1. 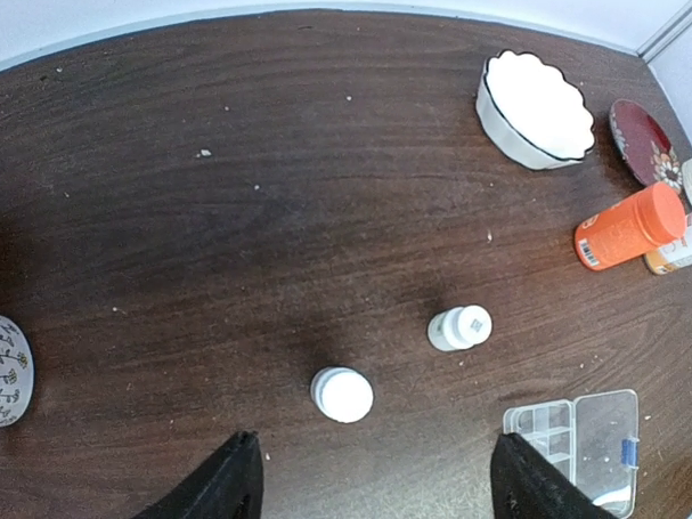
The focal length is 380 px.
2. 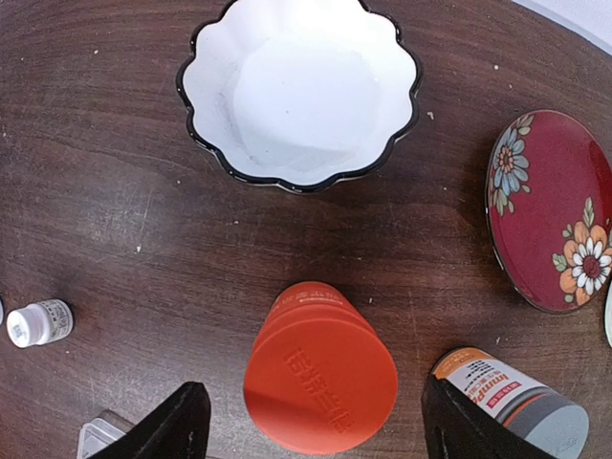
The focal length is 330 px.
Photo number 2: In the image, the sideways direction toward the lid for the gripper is right.
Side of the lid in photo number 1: right.
